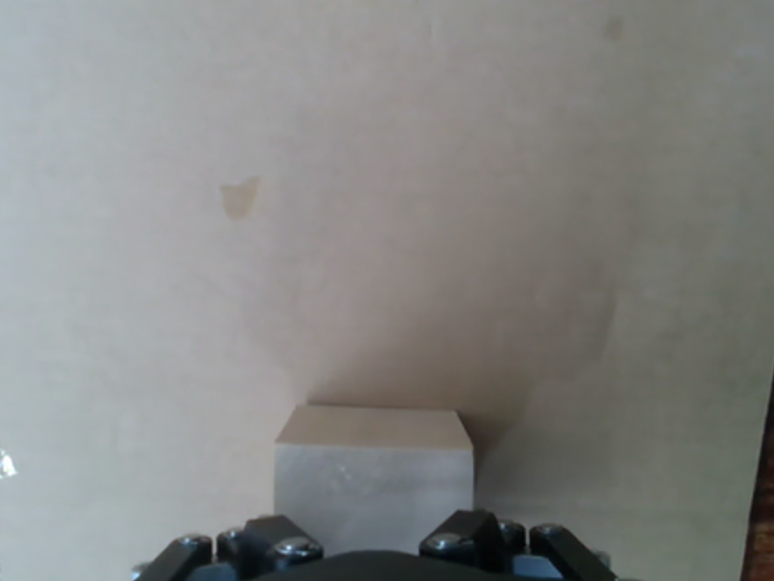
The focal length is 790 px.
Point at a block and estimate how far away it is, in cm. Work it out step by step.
Pixel: (373, 463)
Endpoints: (275, 480), (472, 480)
Apparent size = 472 − 275 = 197 px
Actual size ≈ 4.7 cm
Distance from the camera = focal length × actual size / apparent size = 790 × 4.7 / 197 = 18.8 cm
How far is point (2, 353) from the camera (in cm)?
29.4
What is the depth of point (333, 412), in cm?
26.7
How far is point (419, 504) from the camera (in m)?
0.190
